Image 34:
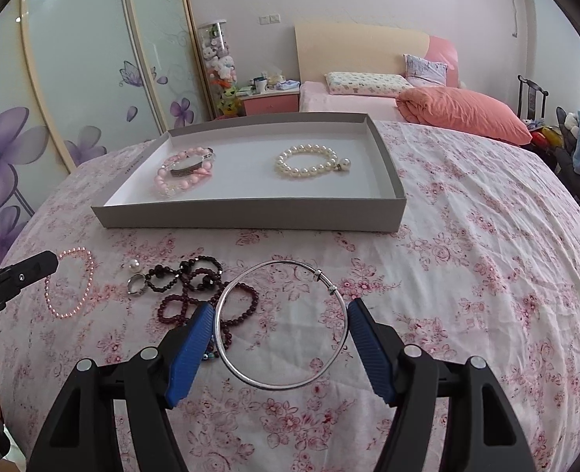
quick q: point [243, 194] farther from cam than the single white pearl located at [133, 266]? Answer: yes
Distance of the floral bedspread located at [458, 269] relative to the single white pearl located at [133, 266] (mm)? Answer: 272 mm
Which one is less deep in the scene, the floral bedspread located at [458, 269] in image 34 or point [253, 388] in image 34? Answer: point [253, 388] in image 34
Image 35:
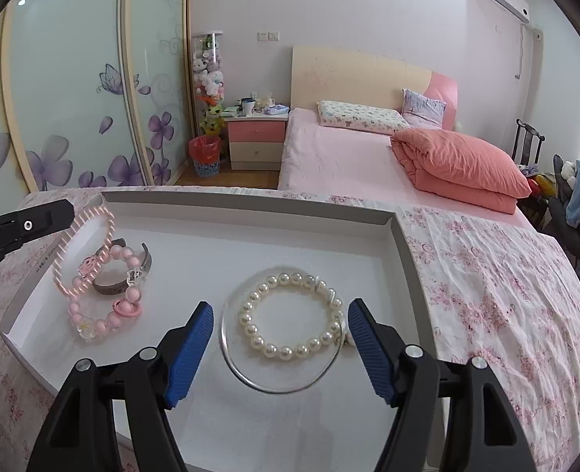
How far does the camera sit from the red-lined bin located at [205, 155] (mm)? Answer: 1688 mm
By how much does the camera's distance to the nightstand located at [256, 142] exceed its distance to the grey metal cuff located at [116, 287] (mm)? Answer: 1580 mm
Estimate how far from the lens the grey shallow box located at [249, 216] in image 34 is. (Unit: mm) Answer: 193 mm
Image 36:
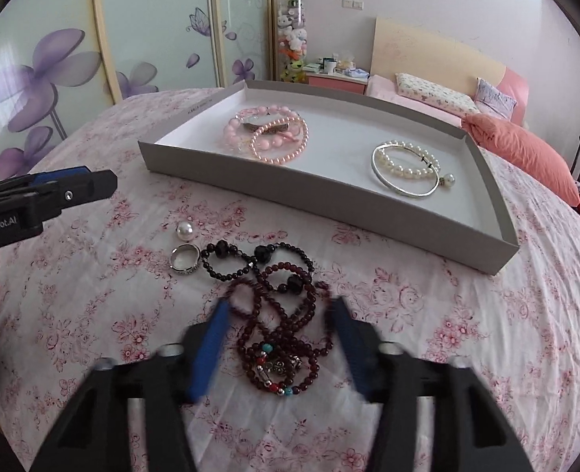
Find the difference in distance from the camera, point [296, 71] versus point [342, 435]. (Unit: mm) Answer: 1595 mm
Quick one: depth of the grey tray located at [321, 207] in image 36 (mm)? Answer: 160 mm
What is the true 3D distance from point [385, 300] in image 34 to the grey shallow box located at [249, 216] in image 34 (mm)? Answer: 121 mm
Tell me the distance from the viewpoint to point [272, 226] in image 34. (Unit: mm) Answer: 199 mm
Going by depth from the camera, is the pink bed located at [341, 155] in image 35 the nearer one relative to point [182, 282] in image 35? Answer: no
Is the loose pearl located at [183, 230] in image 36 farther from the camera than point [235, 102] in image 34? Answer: no
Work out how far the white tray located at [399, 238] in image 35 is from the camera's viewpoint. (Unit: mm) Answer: 190 mm
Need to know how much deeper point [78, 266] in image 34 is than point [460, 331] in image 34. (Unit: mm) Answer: 74 mm
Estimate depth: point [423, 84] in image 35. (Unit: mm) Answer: 1537 mm
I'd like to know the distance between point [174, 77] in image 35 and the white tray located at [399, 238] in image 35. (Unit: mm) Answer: 2016 mm
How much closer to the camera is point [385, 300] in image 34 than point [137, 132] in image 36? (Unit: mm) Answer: 130 mm
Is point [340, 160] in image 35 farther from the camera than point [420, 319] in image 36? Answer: yes
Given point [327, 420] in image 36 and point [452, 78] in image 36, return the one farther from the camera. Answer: point [452, 78] in image 36
